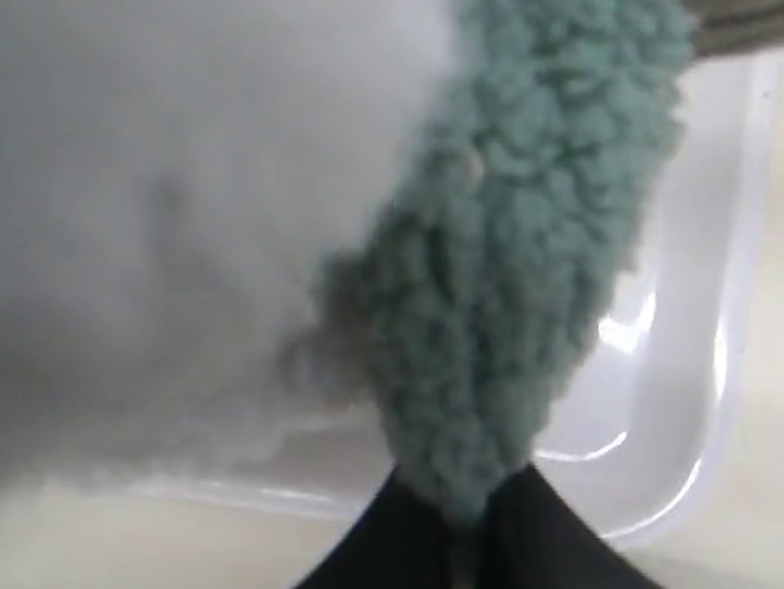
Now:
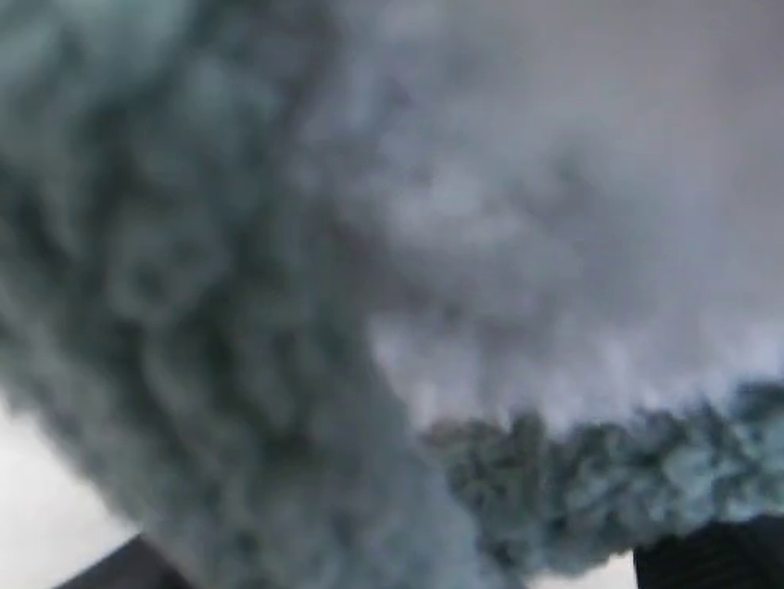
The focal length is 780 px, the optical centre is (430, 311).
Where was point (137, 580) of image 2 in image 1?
on the gripper
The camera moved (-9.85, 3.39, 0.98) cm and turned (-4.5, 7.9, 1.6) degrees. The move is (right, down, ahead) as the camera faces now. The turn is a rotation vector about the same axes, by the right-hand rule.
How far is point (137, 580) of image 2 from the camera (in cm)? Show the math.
Match in image 1: it moves with the camera, so can't triangulate
Estimated depth ≈ 7.8 cm
